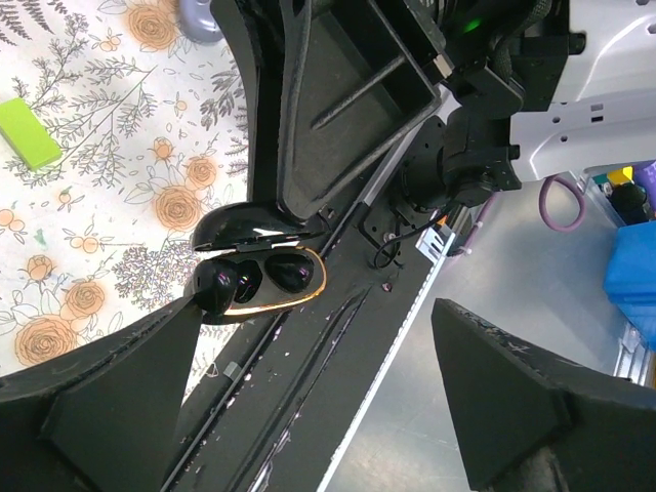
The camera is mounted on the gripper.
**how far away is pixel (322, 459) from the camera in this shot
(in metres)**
0.416 m

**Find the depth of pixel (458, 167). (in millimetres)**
412 mm

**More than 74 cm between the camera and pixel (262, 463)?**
Nope

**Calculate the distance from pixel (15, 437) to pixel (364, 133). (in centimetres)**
14.5 cm

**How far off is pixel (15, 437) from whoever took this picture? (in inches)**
2.3 in

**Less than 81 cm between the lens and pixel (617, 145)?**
Yep

